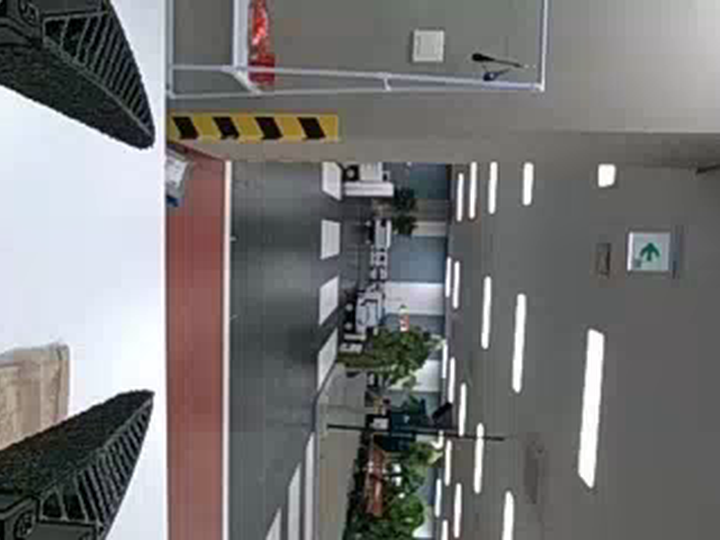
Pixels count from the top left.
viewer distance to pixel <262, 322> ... 407.5 cm.
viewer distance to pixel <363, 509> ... 1054.8 cm.
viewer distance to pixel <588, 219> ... 430.2 cm.
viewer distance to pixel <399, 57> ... 200.9 cm.
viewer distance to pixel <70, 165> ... 39.4 cm.
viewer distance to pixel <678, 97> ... 191.8 cm.
